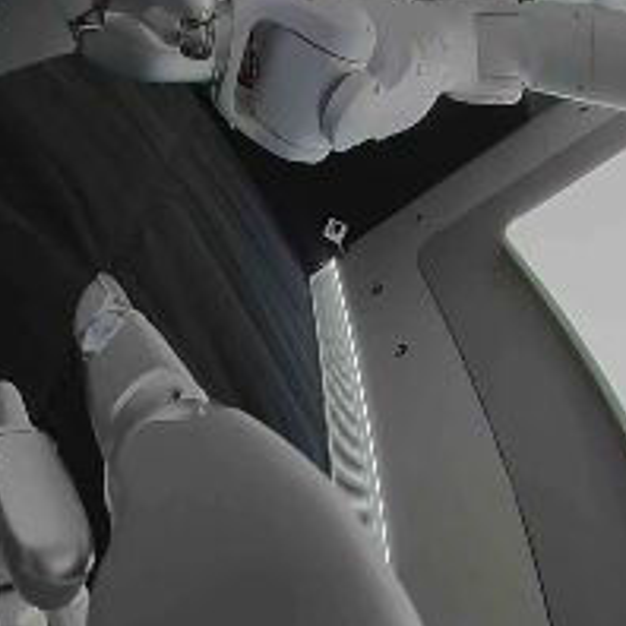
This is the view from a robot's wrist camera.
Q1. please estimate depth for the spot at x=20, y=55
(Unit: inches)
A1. Depth: 18.4 in.

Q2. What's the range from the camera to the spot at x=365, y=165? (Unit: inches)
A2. Close to 122.9 in.

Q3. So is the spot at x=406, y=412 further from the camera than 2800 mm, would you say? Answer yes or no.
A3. no

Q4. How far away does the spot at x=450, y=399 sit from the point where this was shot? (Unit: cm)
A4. 191.5 cm.

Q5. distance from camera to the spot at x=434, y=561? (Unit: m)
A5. The spot at x=434, y=561 sits about 1.430 m away.

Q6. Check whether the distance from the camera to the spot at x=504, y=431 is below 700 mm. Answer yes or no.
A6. no

